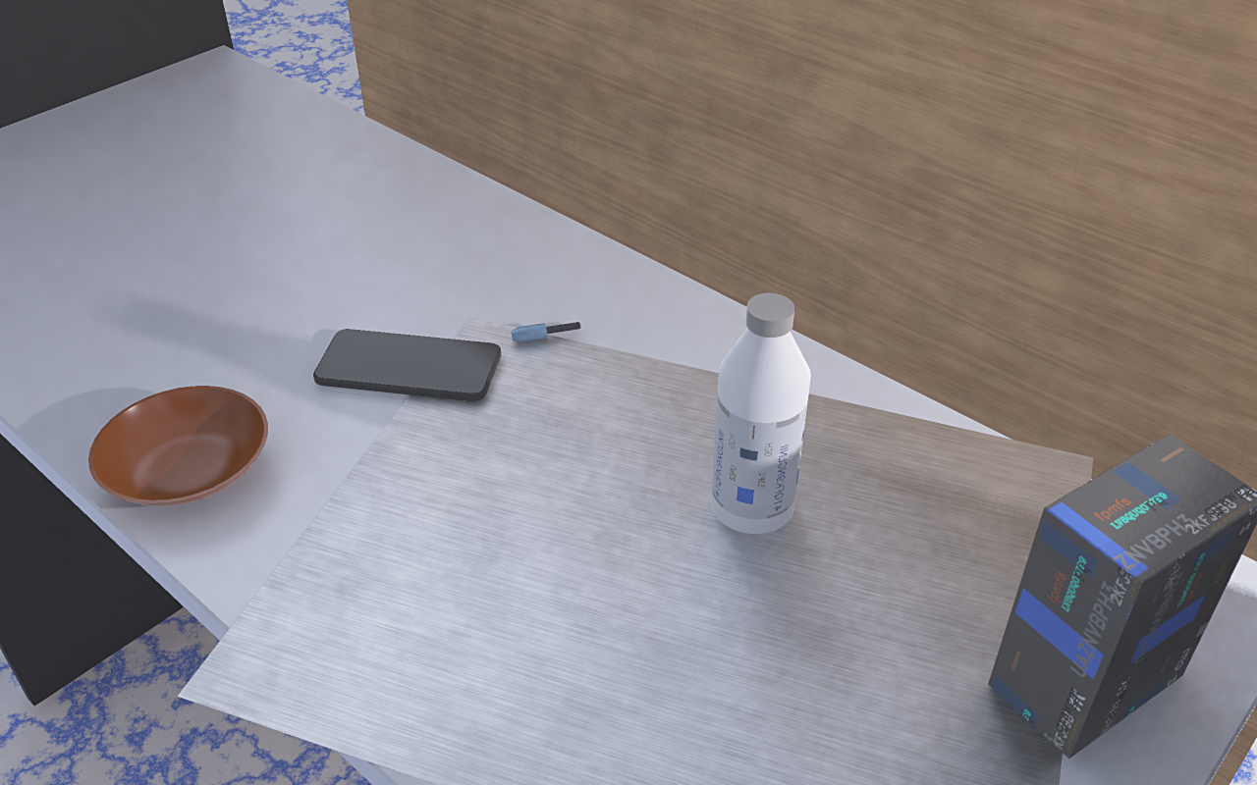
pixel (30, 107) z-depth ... 133 centimeters
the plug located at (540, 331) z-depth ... 101 centimeters
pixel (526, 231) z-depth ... 115 centimeters
